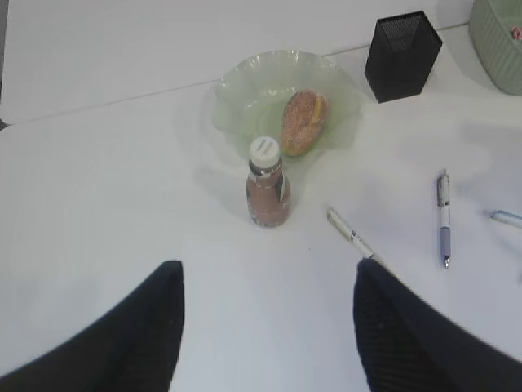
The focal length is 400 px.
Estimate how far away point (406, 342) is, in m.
0.083
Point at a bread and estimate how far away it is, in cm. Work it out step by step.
Position in the image: (305, 112)
Edge pixels: (291, 155), (312, 90)
Span in pixels = sqrt((312 - 291)^2 + (155 - 90)^2) = 68 px
Physical span: about 10.0 cm
Distance from the camera = focal length * physical span / span in pixels = 400 * 10.0 / 68 = 58.8 cm
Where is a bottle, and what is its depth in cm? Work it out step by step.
Position in the image: (267, 183)
Edge pixels: (246, 182), (287, 182)
Span in pixels = 287 - 246 = 41 px
Physical span: about 4.9 cm
Distance from the camera = focal length * physical span / span in pixels = 400 * 4.9 / 41 = 47.8 cm
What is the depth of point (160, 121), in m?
0.659
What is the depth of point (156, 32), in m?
0.763
